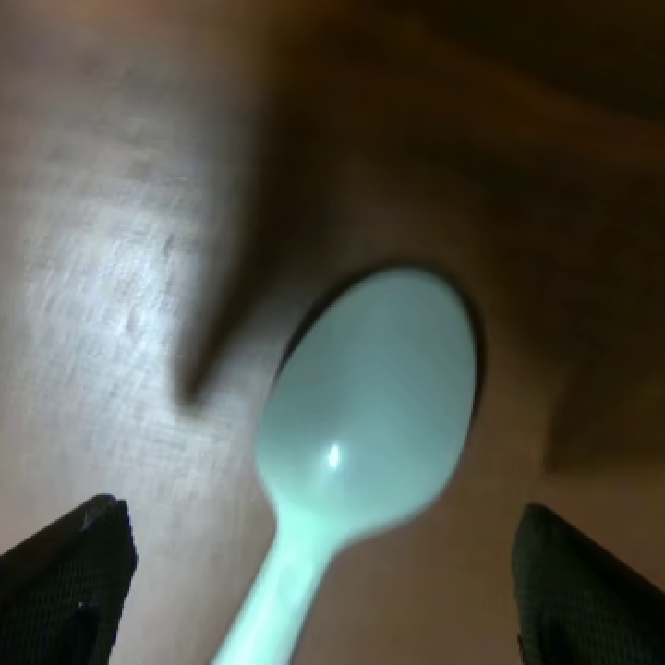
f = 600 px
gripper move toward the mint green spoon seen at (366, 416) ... 1 cm right, then 2 cm up, then 1 cm forward
